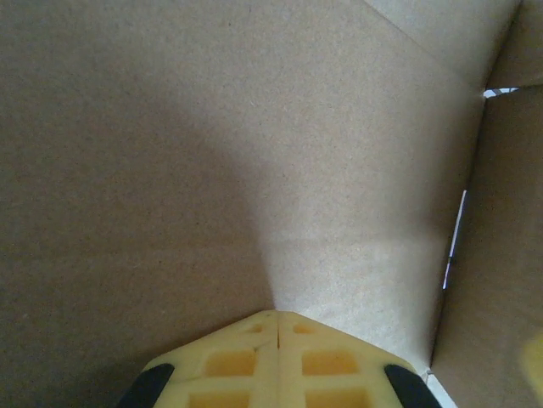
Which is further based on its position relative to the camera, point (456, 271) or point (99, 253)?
point (456, 271)

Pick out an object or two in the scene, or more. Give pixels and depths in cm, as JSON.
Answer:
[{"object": "paper box", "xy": [212, 153], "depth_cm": 7.5}]

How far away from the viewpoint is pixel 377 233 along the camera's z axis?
0.13 metres

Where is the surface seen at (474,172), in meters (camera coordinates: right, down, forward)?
(0.113, -0.018, 0.184)

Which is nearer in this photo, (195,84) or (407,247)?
(195,84)

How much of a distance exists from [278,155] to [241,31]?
0.03m

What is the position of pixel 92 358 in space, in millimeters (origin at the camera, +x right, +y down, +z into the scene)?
(-34, 29, 63)

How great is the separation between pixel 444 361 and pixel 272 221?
0.17 m

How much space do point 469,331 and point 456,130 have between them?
10.7 centimetres

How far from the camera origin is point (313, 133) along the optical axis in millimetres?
94

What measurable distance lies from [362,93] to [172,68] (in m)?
0.06

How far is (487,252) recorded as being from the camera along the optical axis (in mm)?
169

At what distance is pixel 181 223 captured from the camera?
0.07 meters

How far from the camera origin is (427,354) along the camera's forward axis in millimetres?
199

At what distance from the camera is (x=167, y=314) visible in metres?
0.07

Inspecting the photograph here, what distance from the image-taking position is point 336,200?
4.21 inches

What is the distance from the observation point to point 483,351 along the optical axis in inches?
6.64

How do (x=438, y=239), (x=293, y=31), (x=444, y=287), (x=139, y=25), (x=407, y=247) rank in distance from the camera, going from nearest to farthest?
(x=139, y=25)
(x=293, y=31)
(x=407, y=247)
(x=438, y=239)
(x=444, y=287)
